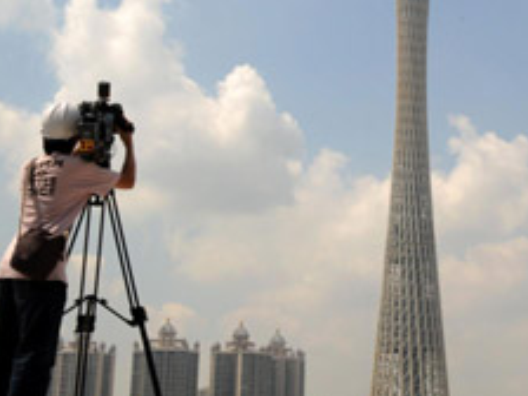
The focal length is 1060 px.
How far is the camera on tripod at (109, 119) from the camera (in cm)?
434.4
